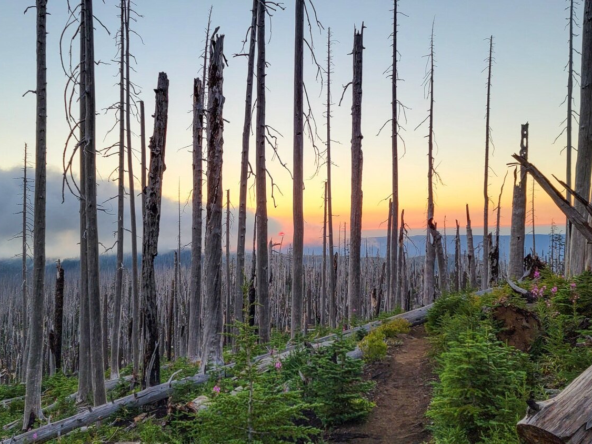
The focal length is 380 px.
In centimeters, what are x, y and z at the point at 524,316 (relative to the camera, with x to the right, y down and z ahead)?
(327, 135, 537)

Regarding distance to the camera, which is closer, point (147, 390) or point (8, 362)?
point (147, 390)

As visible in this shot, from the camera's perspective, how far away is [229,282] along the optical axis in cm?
2234

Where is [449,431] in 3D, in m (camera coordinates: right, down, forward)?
(1.43, 1.95, 3.52)

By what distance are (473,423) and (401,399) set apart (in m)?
1.95

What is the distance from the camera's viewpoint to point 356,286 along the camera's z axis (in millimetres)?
10596

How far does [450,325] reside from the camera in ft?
22.2

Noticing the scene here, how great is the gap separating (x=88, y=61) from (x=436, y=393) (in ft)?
28.4

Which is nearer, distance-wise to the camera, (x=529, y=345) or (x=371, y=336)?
(x=529, y=345)

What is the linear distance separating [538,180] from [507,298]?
4417 mm

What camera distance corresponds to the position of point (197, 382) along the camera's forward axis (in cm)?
718

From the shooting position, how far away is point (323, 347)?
5281 mm

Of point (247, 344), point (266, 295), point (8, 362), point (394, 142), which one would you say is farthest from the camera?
point (8, 362)

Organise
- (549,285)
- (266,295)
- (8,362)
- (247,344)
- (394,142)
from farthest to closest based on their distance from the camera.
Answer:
(8,362), (394,142), (266,295), (549,285), (247,344)

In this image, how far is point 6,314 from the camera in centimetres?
5226

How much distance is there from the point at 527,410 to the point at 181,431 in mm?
4477

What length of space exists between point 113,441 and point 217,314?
8.99 feet

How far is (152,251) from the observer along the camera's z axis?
7.38m

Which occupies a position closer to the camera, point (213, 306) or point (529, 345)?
point (529, 345)

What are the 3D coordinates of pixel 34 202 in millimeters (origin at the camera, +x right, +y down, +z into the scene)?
(-5156, -391, 7566)

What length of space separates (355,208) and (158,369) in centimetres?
619

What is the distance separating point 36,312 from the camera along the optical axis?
24.3 feet

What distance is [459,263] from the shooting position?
1214 inches
